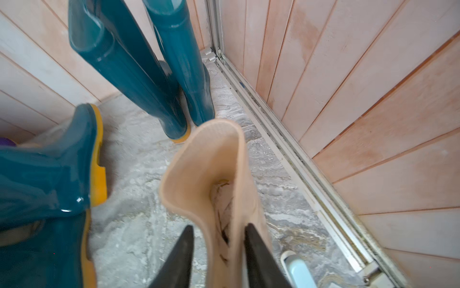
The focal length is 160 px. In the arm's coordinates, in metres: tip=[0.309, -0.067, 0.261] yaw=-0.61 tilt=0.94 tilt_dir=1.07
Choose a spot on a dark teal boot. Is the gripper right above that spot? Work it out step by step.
Dark teal boot: at (170, 16)
Spot straight below the gripper: (239, 230)
Gap right in the picture: about -0.050 m
Gap up in the picture: about 0.178 m
Picture right, in the arm's axes = (cos(yaw), sin(yaw)) = (cos(-0.61), sin(-0.61)) = (0.820, -0.573)
Picture up, in the arm's axes = (-sin(yaw), cos(yaw)) = (0.573, 0.820)
Move = gap right * picture right + gap up * picture up = -0.050 * (0.820, -0.573) + 0.178 * (0.573, 0.820) = (0.061, 0.175) m
Target = tip + move = (0.309, -0.067) + (0.061, 0.175) = (0.370, 0.108) m
Distance to move = sqrt(0.061^2 + 0.175^2) = 0.185 m
Lined up (within 0.02 m)? 0.185 >= 0.02, so no
